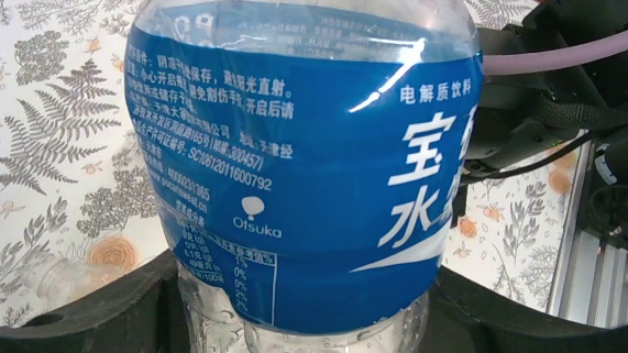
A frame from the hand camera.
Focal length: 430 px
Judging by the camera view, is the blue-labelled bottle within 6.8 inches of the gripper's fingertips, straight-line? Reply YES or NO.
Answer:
YES
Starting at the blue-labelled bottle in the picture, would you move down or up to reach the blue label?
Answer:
down
